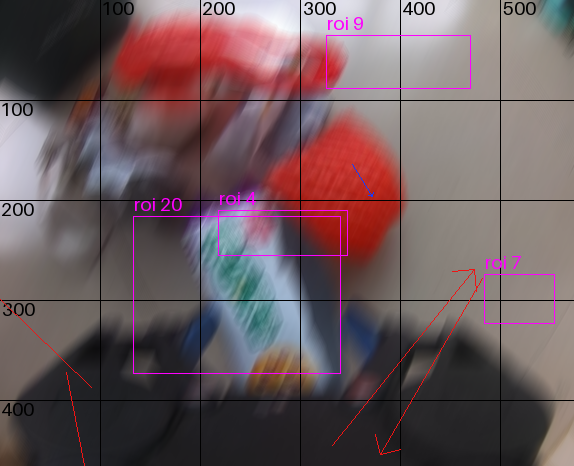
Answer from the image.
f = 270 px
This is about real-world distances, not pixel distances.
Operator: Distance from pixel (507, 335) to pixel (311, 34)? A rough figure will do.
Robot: 462 mm
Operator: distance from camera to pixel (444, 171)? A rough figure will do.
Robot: 274 mm
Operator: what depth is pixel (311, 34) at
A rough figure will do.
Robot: 290 mm
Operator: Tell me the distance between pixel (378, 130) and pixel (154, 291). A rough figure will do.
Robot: 266 mm
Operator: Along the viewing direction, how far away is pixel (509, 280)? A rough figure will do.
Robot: 263 mm
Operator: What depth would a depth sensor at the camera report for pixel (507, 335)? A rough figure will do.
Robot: 251 mm
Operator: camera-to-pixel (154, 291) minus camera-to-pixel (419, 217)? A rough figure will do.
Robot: -61 mm
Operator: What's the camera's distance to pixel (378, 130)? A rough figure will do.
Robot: 272 mm
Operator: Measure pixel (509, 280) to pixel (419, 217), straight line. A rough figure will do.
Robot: 167 mm
